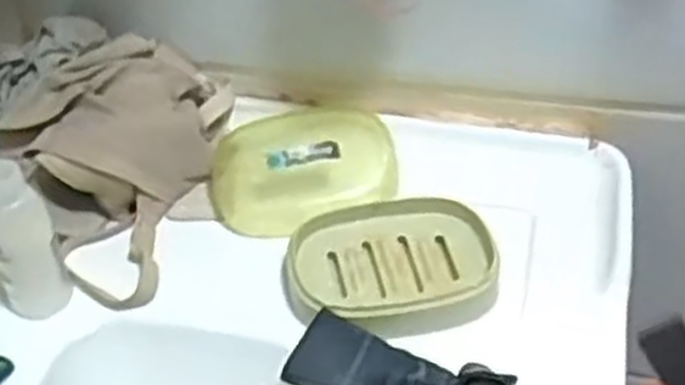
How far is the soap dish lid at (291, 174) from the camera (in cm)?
67.7
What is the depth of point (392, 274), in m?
0.597
